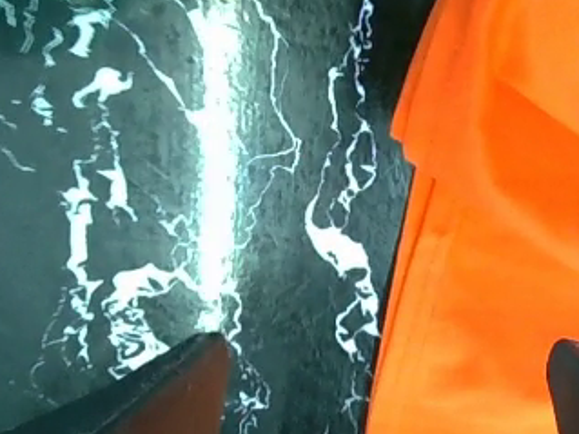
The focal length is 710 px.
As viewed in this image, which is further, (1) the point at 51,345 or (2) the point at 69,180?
(1) the point at 51,345

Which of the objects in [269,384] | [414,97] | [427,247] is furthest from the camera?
[269,384]

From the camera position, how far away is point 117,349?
30.5 cm

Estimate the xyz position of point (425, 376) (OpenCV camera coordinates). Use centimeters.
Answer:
(5.5, 6.5, 28.1)

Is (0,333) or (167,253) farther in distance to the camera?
(0,333)

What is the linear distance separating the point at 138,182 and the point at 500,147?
0.134 metres

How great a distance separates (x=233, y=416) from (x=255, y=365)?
28 millimetres

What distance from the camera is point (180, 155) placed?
27.2cm

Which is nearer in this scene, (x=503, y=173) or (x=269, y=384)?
(x=503, y=173)

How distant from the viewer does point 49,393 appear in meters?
0.317

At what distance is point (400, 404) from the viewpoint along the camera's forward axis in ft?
0.941

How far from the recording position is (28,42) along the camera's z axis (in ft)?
0.870

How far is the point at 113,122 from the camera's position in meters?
0.272

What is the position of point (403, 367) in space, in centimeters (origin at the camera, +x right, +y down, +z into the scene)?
(4.7, 6.1, 28.2)

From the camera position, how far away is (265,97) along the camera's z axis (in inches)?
10.28

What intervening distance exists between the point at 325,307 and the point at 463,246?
0.062 metres

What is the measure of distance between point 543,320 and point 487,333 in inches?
0.91

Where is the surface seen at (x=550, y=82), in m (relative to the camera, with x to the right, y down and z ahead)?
(0.088, -0.045, 0.231)

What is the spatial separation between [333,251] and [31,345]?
13.3 centimetres

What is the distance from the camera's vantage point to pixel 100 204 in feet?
0.930

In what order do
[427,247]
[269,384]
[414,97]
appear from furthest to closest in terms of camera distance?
[269,384] > [427,247] > [414,97]

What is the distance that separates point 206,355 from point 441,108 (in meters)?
0.136

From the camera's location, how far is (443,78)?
23.4cm
